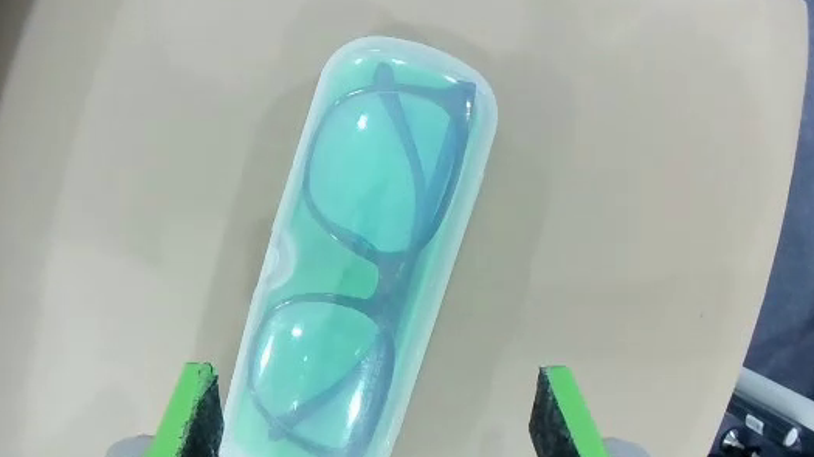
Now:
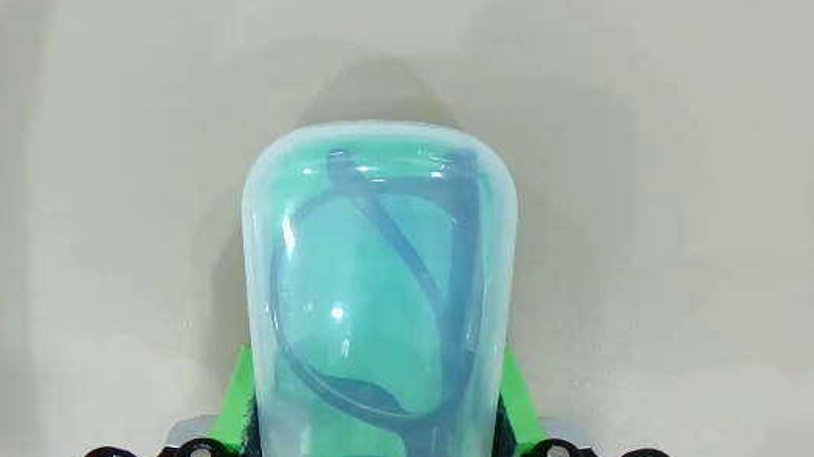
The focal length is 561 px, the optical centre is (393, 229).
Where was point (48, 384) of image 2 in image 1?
[61, 247]
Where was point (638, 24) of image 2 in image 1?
[551, 30]
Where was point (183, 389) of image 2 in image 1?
[181, 257]
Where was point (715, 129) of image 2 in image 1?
[605, 110]
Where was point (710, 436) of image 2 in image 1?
[608, 369]
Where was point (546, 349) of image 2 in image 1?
[471, 258]
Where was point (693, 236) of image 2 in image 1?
[588, 187]
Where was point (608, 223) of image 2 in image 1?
[522, 165]
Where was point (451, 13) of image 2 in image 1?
[425, 5]
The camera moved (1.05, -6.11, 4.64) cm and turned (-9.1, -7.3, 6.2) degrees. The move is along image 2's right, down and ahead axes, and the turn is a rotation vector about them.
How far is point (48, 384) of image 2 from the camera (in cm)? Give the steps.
Match in image 1: (61, 247)
Lens distortion: too large to triangulate
Depth ≈ 15.0 cm
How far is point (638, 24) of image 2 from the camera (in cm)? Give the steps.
Match in image 1: (551, 30)
Lens distortion: too large to triangulate
Depth ≈ 13.3 cm
